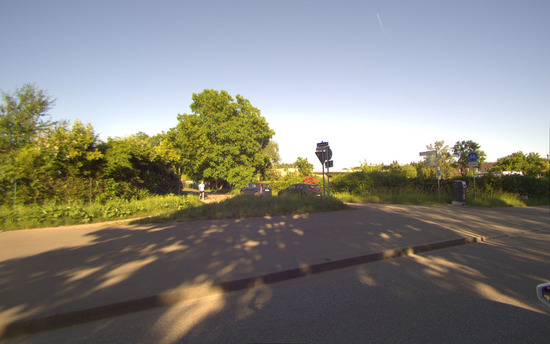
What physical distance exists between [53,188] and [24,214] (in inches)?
109

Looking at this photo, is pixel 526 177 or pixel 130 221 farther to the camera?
pixel 526 177

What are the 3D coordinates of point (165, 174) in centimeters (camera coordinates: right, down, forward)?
(-735, 5, 1852)

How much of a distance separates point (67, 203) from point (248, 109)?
30.8 m

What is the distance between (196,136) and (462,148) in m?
22.0

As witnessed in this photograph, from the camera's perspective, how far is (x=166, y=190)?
14850mm

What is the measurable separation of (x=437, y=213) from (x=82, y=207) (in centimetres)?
1317

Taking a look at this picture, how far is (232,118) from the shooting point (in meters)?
36.2

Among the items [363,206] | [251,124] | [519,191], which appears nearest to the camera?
[363,206]

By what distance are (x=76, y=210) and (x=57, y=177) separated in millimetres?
2684

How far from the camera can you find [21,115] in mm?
13361

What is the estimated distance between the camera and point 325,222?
8570mm

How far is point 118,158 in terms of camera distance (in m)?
13.0

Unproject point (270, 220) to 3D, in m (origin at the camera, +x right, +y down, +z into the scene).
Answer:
(-0.19, 1.37, 8.72)

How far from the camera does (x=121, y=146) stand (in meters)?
13.0

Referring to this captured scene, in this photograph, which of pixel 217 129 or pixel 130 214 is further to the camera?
pixel 217 129

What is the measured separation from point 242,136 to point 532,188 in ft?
93.0

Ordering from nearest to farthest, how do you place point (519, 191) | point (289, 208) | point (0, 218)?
1. point (0, 218)
2. point (289, 208)
3. point (519, 191)

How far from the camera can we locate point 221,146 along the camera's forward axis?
132 ft

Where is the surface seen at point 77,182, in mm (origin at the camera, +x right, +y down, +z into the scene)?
(-8424, 326, 11884)

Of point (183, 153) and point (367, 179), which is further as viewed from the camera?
point (367, 179)

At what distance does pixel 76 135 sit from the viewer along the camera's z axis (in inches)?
448

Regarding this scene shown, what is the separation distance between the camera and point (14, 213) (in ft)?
28.0
